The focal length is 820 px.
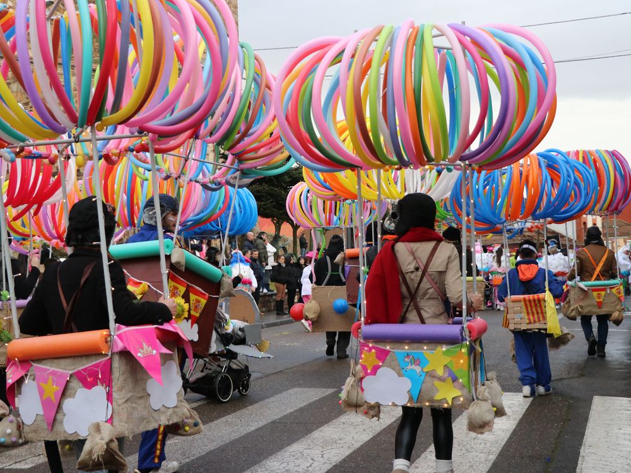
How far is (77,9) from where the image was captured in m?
4.98

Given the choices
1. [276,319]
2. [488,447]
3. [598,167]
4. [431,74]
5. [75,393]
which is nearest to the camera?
[75,393]

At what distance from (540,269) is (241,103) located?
160 inches

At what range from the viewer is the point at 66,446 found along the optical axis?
4.52 metres

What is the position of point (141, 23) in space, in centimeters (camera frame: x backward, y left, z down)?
(-474, 100, -123)

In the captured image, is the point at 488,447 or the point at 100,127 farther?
the point at 488,447

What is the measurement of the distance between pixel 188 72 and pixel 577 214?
8.52 m

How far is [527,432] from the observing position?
7232 millimetres

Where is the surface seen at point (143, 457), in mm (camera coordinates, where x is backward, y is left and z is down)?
(-5633, 1177, 1514)

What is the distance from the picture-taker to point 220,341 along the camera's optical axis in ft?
28.7

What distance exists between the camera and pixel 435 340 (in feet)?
16.3

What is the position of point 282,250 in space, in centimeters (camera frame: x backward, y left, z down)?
(-2354, 95, 39)

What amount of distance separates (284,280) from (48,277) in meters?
18.0

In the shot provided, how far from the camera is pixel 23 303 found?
7.35 meters

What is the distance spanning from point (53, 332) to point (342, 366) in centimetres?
758

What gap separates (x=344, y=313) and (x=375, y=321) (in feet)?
21.8

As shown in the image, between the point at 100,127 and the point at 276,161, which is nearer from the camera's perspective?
the point at 100,127

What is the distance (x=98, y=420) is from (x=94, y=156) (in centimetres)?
144

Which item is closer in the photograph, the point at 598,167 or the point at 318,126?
the point at 318,126

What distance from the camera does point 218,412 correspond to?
331 inches

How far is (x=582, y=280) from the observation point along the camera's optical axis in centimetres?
1185

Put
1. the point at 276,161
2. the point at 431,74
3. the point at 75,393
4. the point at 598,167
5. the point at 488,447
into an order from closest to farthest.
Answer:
1. the point at 75,393
2. the point at 431,74
3. the point at 488,447
4. the point at 276,161
5. the point at 598,167

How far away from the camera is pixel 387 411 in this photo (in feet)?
27.5
